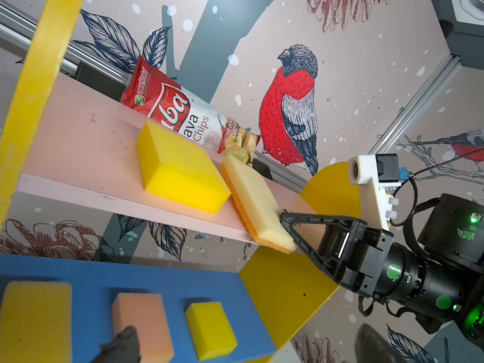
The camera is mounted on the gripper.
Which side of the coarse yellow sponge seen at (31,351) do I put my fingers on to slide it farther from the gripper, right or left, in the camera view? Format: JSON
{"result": "right"}
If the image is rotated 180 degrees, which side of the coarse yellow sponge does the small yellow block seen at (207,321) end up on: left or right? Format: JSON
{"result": "left"}
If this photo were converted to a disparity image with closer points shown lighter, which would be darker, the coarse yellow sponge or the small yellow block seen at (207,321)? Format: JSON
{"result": "the small yellow block"}
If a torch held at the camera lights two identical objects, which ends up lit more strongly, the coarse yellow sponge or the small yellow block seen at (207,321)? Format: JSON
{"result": "the coarse yellow sponge"}
